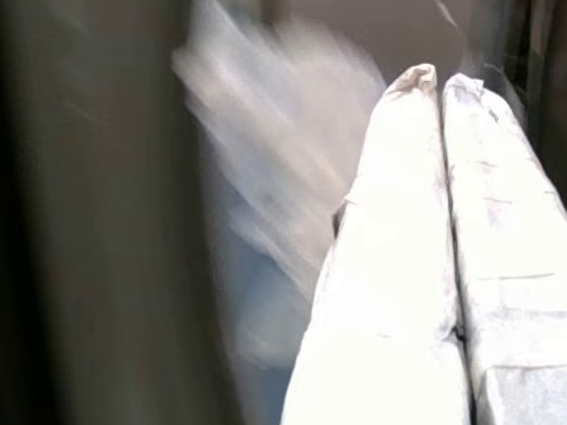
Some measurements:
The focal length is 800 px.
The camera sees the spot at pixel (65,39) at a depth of twenty-three centimetres.
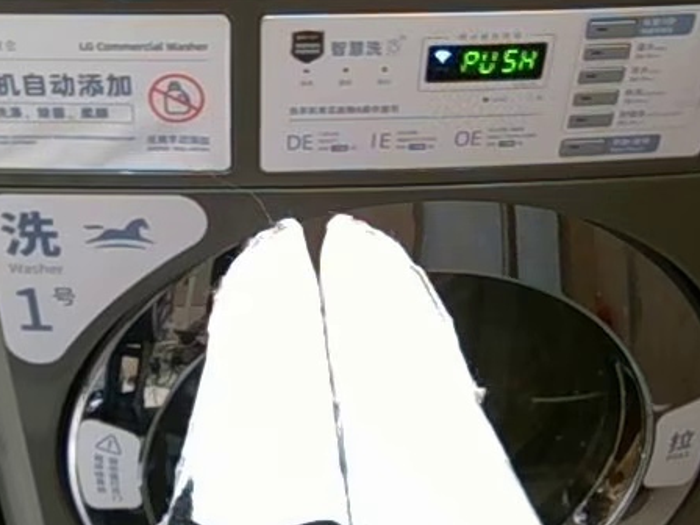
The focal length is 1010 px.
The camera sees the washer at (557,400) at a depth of eighty-three centimetres.
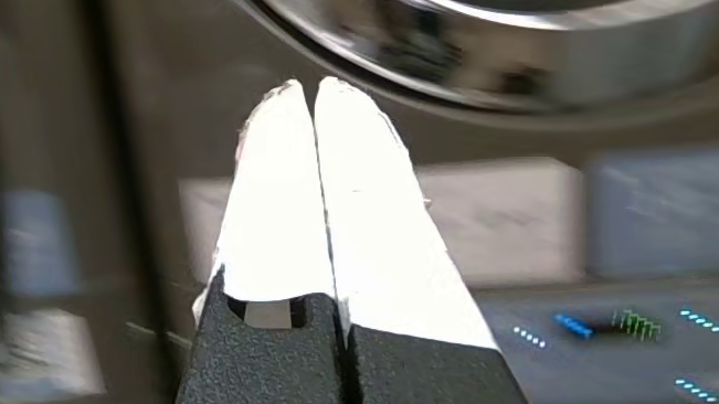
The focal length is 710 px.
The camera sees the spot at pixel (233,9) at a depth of forty-eight centimetres.
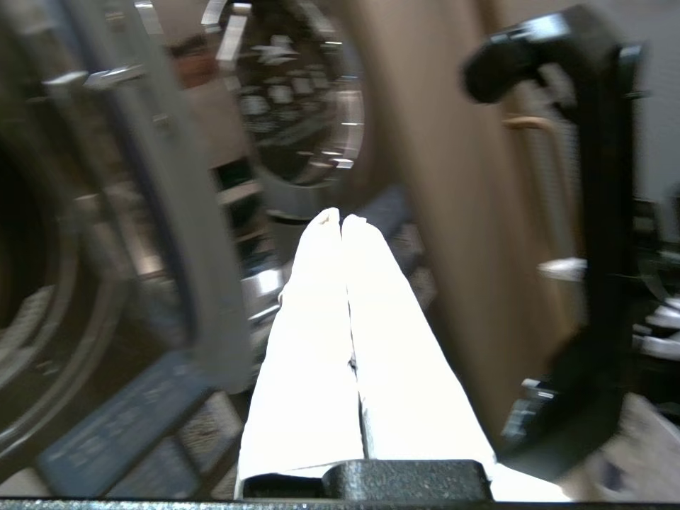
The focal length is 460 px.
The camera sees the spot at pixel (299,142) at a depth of ninety centimetres.
